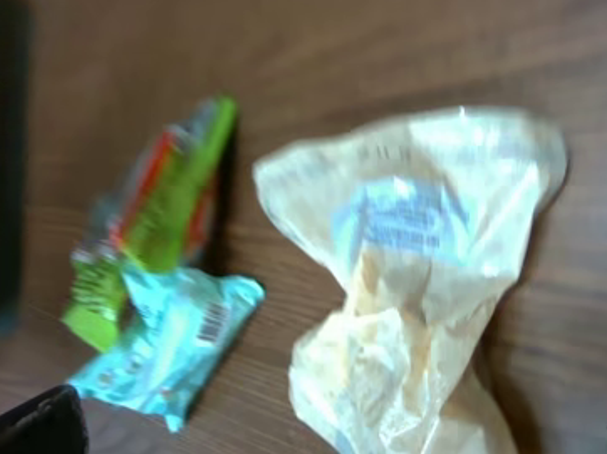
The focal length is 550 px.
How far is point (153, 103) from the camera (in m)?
0.408
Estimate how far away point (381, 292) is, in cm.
23.1
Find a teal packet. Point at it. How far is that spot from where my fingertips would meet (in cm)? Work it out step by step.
Where the fingertips would meet: at (344, 416), depth ≈ 9.5 cm
Teal packet: at (146, 376), depth ≈ 32.9 cm
Ahead = object depth - fingertip depth = 32.9 - 9.5 = 23.4 cm
Right of the fingertips ≈ -12.0 cm
Down from the fingertips ≈ 6.2 cm
Distance = √(ahead² + right² + down²) = √(23.4² + (-12.0)² + 6.2²) = 27.0 cm
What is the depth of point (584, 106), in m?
0.238
